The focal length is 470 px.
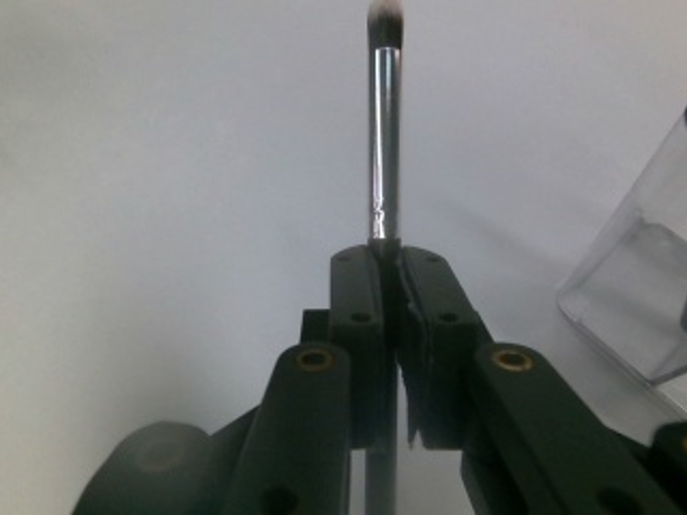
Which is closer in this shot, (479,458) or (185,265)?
(479,458)

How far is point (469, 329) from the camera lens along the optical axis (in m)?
0.069

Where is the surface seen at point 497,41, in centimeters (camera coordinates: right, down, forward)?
(8.1, -11.3, 24.3)

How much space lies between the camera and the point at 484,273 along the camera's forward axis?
0.618ft

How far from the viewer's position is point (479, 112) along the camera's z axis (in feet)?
0.736

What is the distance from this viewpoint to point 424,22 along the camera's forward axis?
0.845 feet

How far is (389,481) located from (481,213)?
13.3 centimetres

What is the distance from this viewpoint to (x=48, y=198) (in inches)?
9.41

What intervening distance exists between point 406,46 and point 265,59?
0.260 ft

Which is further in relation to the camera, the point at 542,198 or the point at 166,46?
the point at 166,46

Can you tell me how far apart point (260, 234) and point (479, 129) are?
0.373 ft

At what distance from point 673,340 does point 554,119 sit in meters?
0.120

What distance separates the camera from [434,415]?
7.6cm

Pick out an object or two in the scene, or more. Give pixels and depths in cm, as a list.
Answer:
- makeup brush [383, 129]: 8.6 cm

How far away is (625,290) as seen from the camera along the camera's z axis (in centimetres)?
14.3

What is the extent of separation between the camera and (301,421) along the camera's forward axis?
5.3cm

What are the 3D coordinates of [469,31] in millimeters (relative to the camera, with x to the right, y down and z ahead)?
(68, -122, 249)

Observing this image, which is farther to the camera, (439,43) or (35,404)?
(439,43)
